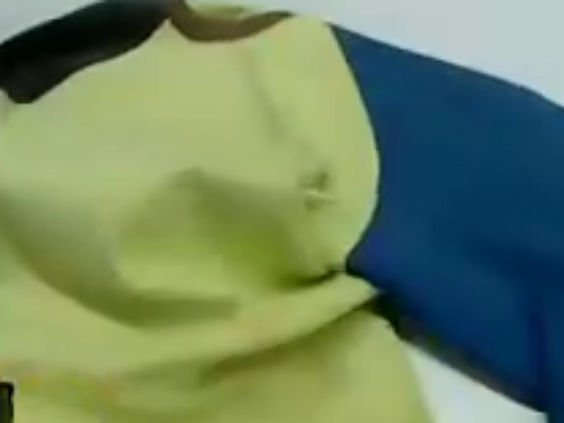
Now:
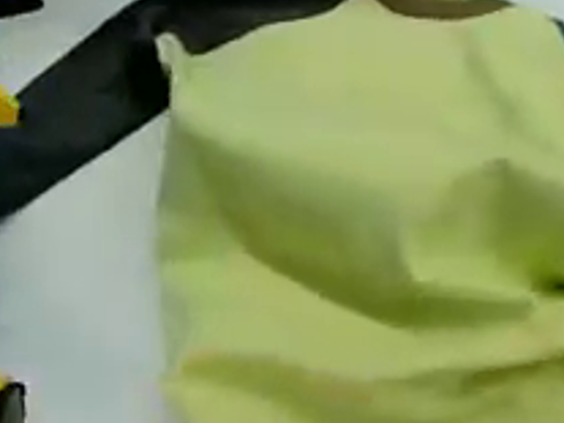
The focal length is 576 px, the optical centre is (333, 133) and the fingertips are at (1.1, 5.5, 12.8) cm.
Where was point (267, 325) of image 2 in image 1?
[34, 336]
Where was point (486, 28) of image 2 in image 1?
[265, 42]
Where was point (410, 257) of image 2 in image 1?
[123, 266]
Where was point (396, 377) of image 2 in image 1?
[125, 373]
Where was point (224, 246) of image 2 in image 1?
[14, 271]
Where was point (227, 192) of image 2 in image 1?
[4, 225]
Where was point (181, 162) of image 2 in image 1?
out of view
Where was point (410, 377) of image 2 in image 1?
[135, 372]
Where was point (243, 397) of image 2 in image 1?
[36, 400]
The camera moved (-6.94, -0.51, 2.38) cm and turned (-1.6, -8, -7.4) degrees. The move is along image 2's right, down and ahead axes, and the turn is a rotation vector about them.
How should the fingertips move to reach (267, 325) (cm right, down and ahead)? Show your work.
Same point in image 1: (34, 336)
Lens distortion: too large to triangulate
Estimated depth: about 17.6 cm
Right of the camera: about -2.1 cm
Down from the camera: about 6.1 cm
Offset = (right, down, depth) - fingertips = (-2.1, 6.1, 17.6) - (1.1, 5.5, 12.8) = (-3.2, 0.6, 4.8) cm
Would the fingertips close on that exact spot? no
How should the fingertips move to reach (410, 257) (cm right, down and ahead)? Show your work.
Same point in image 1: (123, 266)
Lens distortion: too large to triangulate
Estimated depth: about 16.1 cm
Right of the camera = (x - centre x) * depth / focal length = (410 - 333) * 16.1 / 576 = 2.2 cm
Down from the camera = (y - centre y) * depth / focal length = (257 - 133) * 16.1 / 576 = 3.5 cm
Offset = (right, down, depth) - fingertips = (2.2, 3.5, 16.1) - (1.1, 5.5, 12.8) = (1.1, -2.0, 3.3) cm
Would the fingertips close on that exact spot? no
